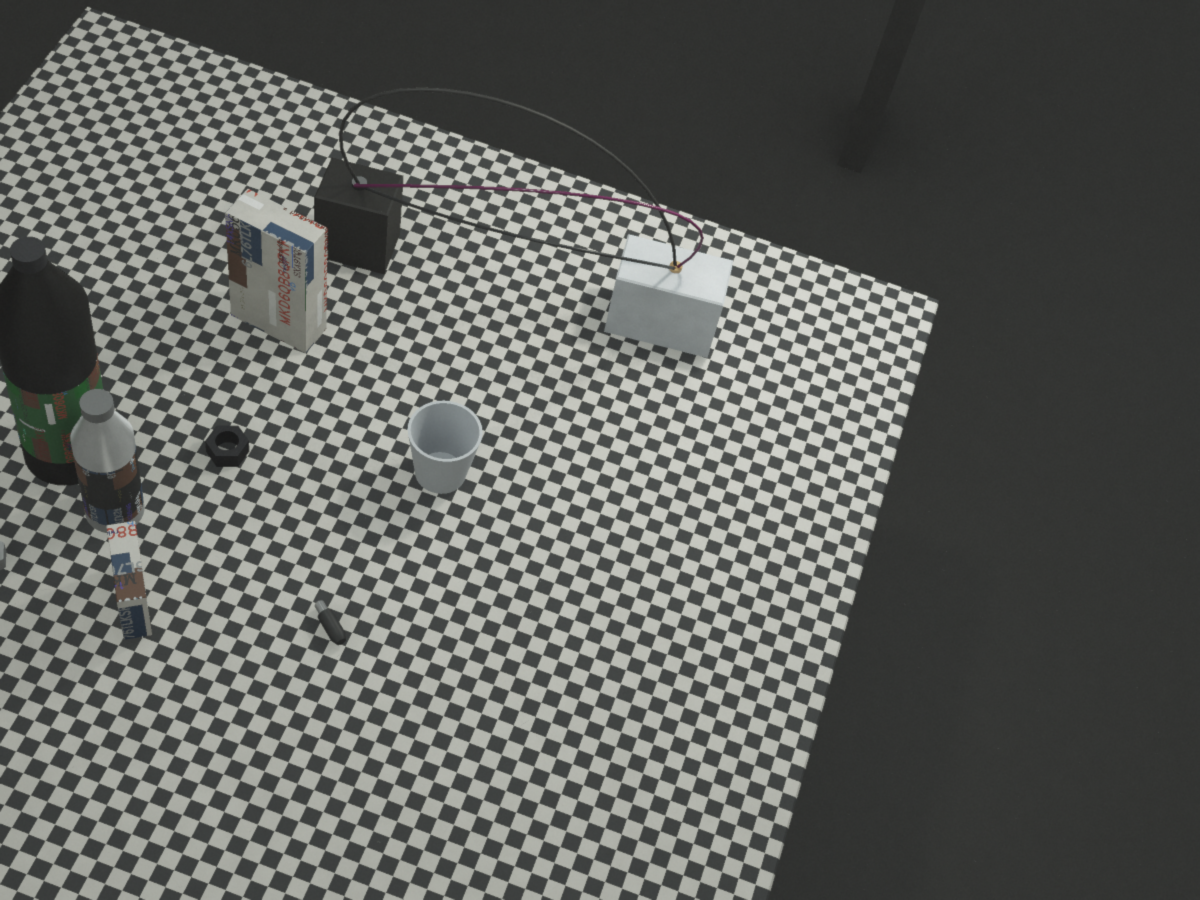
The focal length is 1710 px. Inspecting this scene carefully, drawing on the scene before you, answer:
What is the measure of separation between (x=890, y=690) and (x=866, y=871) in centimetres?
27.9

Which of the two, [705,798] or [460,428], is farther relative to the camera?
[460,428]

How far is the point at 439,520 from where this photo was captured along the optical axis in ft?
5.805

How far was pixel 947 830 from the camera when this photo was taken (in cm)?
232.5

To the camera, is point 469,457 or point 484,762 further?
point 469,457

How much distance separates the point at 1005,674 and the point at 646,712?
0.973 metres

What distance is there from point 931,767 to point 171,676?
1.170m

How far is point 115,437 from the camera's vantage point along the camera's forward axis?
159.9 centimetres

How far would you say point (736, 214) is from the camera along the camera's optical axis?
293.4 cm

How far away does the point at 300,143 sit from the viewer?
2047 mm

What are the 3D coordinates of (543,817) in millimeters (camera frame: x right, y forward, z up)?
(-53, 1598, -344)

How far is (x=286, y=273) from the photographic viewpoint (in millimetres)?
1775

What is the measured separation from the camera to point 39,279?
1518mm

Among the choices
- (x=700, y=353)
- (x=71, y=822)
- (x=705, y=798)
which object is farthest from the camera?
(x=700, y=353)

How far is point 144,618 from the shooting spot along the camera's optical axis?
162.0cm

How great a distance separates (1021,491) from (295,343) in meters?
1.296

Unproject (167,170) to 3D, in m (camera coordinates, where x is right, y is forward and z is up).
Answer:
(-0.505, 1.993, 0.327)
